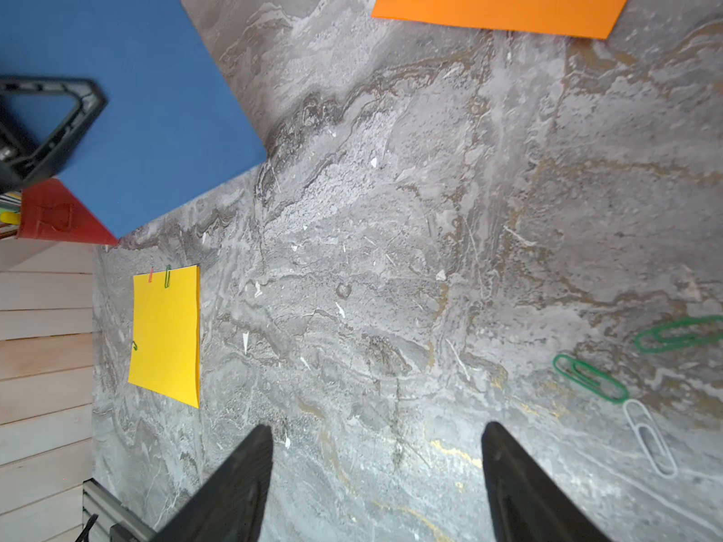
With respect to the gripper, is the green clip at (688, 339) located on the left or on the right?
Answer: Right.
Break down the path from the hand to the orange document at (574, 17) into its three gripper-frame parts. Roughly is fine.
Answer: Right by 9 cm, up by 12 cm, forward by 11 cm.
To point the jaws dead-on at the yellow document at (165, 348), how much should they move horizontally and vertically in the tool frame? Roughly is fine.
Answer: Left by 28 cm, down by 18 cm.
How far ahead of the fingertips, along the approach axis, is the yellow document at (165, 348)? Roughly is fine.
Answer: 25 cm.
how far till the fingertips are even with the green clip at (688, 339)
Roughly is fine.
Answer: 3 cm.
